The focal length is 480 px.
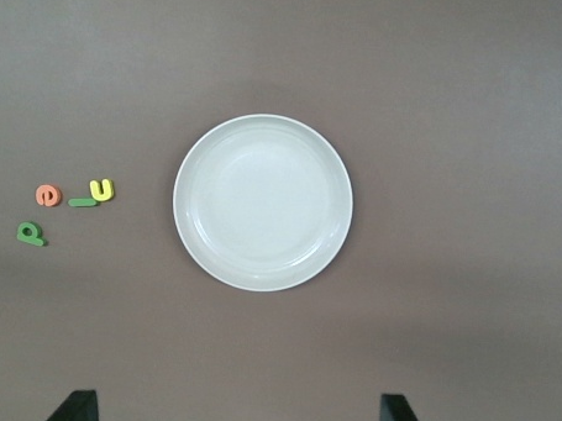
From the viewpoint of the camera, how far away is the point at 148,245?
56.5 cm

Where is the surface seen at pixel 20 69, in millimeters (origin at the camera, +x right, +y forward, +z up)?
(-292, 535, 158)

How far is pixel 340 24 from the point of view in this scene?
1.723ft

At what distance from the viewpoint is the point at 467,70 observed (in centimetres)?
53.2

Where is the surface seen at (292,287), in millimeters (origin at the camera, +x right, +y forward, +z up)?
(13, 570, -92)

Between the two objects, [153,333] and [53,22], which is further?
[153,333]

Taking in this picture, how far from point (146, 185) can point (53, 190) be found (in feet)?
0.35

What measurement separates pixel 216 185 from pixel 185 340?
0.644 feet

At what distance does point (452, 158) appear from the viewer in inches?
21.50

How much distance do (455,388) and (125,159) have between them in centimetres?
48.7

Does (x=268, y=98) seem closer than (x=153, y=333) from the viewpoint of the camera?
Yes

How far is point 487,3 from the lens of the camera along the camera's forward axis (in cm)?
52.1

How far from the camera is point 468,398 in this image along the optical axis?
1.936ft

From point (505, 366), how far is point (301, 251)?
293 mm

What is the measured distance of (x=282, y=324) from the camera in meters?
0.58

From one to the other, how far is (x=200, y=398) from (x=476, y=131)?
18.15 inches

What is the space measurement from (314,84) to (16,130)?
343 mm

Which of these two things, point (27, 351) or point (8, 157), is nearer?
point (8, 157)

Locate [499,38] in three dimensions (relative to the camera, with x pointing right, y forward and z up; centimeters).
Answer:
(23.7, 52.6, 18.6)

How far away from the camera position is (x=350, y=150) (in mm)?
546

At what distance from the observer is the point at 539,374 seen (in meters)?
0.58
